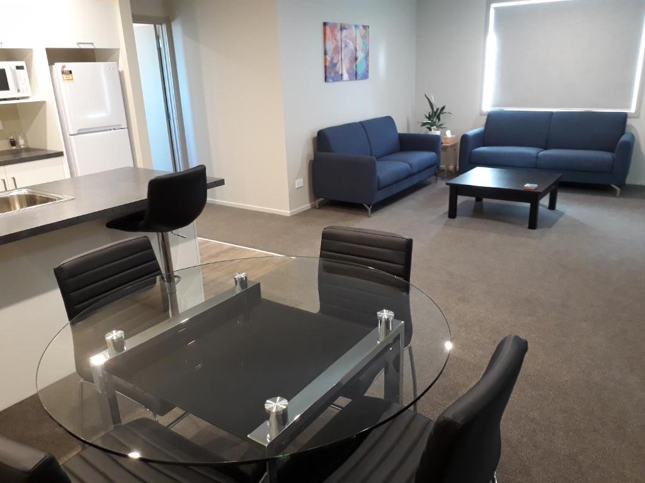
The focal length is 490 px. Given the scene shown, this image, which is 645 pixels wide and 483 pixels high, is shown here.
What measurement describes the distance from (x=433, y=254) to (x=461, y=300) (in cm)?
86

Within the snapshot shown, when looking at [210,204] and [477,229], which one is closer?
[477,229]

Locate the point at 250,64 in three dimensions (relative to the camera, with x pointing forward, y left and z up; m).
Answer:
(5.05, 0.74, 1.82)

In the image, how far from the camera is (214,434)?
1.27 m

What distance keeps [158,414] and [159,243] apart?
164 centimetres

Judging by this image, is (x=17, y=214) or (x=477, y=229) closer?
(x=17, y=214)

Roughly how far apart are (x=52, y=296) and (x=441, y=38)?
242 inches

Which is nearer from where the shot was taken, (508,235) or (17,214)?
(17,214)

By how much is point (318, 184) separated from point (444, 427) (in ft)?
14.9

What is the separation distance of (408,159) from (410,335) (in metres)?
4.38

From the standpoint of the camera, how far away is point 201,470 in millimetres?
1366

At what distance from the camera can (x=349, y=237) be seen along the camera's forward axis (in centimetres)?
233

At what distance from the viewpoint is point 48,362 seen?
1.64m

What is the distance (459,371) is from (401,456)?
1.22m

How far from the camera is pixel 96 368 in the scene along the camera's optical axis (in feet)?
5.17

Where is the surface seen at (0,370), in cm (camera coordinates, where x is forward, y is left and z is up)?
(232, 153, -61)

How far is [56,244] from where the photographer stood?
8.07ft

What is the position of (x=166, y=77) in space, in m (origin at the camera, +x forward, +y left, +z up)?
(5.78, 1.84, 1.94)

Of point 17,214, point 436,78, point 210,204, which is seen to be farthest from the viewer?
point 436,78

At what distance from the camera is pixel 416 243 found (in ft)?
14.3

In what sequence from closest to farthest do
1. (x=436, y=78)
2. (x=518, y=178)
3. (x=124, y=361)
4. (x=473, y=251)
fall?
1. (x=124, y=361)
2. (x=473, y=251)
3. (x=518, y=178)
4. (x=436, y=78)

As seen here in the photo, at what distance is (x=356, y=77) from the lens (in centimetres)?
591

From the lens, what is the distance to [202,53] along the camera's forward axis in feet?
17.7
